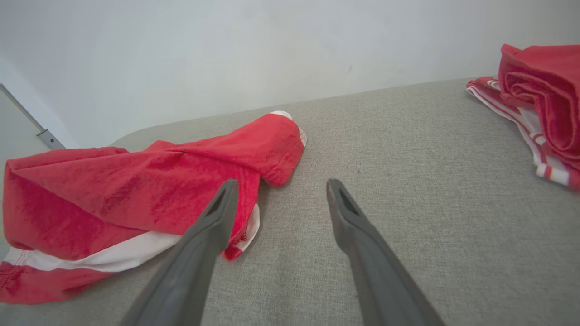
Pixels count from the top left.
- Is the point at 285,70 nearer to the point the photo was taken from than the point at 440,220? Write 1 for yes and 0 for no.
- 0
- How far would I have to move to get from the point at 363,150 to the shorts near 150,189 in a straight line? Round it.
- Looks like 0.19 meters.
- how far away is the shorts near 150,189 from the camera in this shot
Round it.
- It's roughly 0.17 meters from the lens.
